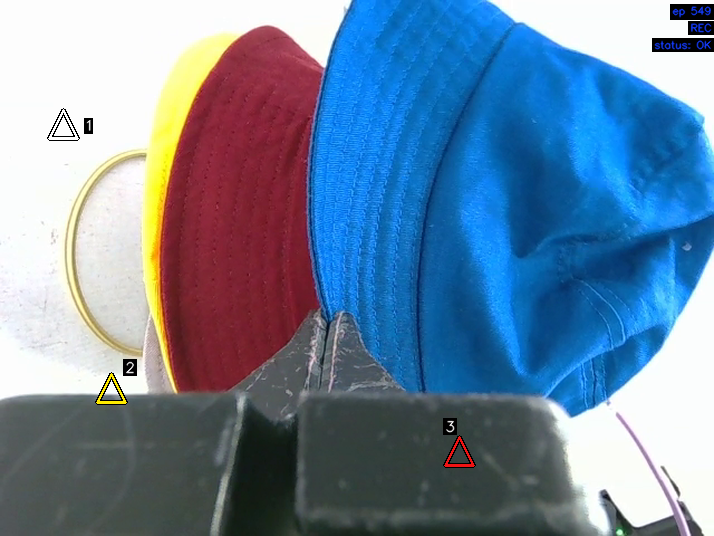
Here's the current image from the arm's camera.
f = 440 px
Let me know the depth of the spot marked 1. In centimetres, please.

24.2 centimetres

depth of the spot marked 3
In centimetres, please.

3.2 centimetres

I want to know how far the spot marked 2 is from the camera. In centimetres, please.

27.8 centimetres

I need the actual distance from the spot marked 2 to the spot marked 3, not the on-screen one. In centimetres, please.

30.0 centimetres

